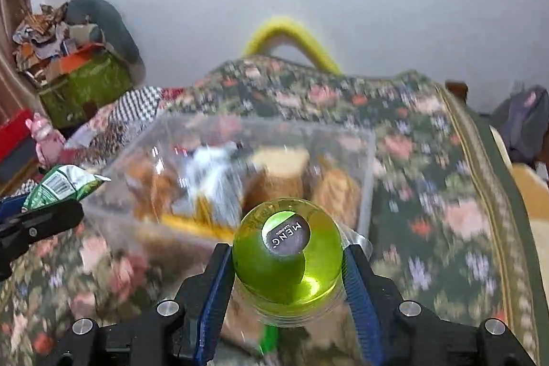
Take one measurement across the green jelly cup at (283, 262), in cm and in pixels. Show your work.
Physical size ≈ 4.4 cm
Opposite edges: (241, 287), (340, 230)
Size in pixels = √((340 - 241)² + (287 - 230)²) = 114 px
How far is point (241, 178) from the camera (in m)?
0.230
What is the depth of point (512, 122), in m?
1.004
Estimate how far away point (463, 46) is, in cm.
113.4
